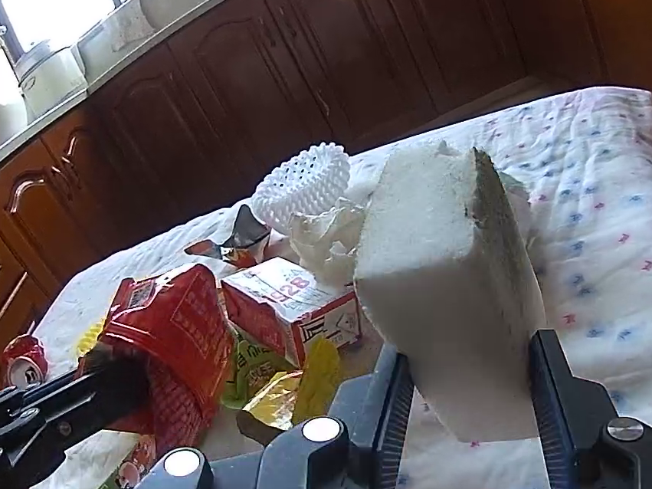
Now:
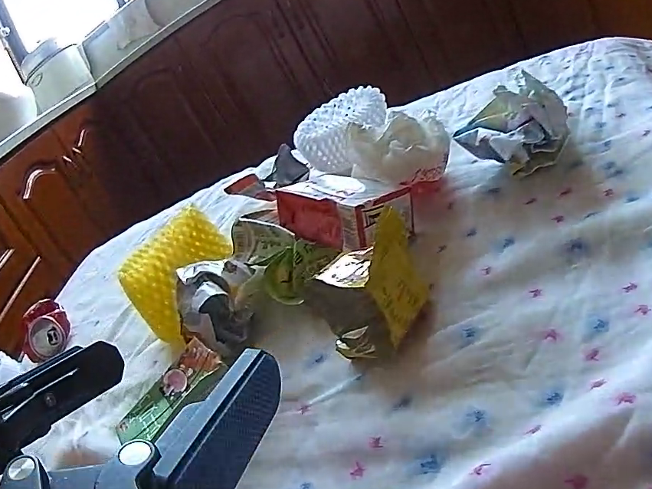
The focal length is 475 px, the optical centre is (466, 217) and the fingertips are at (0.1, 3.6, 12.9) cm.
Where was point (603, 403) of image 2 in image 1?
out of view
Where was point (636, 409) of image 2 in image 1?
out of view
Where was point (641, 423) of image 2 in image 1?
out of view
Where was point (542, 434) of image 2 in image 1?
out of view
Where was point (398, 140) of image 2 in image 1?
[342, 240]
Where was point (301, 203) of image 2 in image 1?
[244, 300]
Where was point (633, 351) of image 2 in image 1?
out of view
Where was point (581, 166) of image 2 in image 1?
[545, 276]
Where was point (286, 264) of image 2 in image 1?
[231, 364]
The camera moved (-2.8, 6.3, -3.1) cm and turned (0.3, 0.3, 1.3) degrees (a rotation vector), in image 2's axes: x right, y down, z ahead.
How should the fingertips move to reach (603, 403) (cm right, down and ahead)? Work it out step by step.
Same point in image 1: out of view, so can't triangulate
Estimated depth ≈ 15.3 cm
Right of the camera ≈ 4.8 cm
Down from the camera ≈ 6.6 cm
Offset = (right, down, depth) − fingertips = (4.8, 6.6, 15.3) − (0.1, 3.6, 12.9) = (4.7, 3.0, 2.4) cm
Is that point where the fingertips would close? no
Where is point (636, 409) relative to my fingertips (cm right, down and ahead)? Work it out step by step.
Same point in image 1: out of view, so can't triangulate
Estimated depth ≈ 14.5 cm
Right of the camera ≈ 5.8 cm
Down from the camera ≈ 6.6 cm
Offset = (right, down, depth) − fingertips = (5.8, 6.6, 14.5) − (0.1, 3.6, 12.9) = (5.7, 3.0, 1.6) cm
Is that point where the fingertips would close? no
